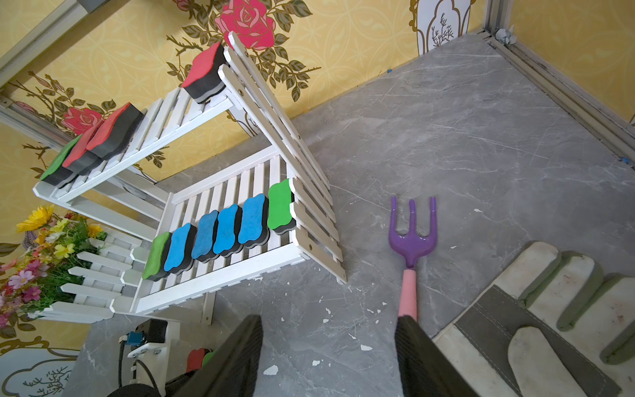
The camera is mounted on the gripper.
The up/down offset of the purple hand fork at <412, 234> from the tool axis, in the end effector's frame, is 11.6 cm down.
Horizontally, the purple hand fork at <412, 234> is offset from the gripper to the right.
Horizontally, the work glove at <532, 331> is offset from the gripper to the right.
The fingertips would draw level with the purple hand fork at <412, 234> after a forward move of 23.4 cm.
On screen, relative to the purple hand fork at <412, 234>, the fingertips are lower.
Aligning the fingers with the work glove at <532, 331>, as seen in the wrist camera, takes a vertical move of 14.5 cm down.
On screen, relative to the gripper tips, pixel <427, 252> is higher.
